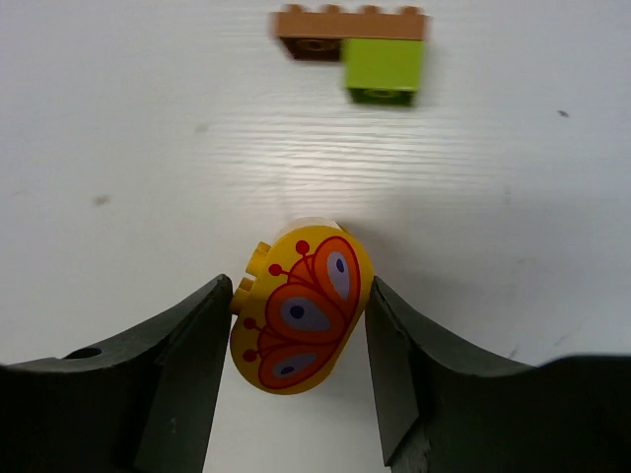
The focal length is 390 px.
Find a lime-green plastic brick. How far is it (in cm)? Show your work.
Pixel: (382, 66)
Opposite edges: (346, 69), (420, 73)
Span in the image = √((420 − 346)² + (73 − 69)²) = 74 px
Actual span ≈ 2.9 cm
Depth = focal length × actual span ÷ span in the image = 390 × 2.9 ÷ 74 = 15.3 cm
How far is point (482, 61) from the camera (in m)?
0.174
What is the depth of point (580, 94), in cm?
16.9
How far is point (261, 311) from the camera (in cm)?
12.9
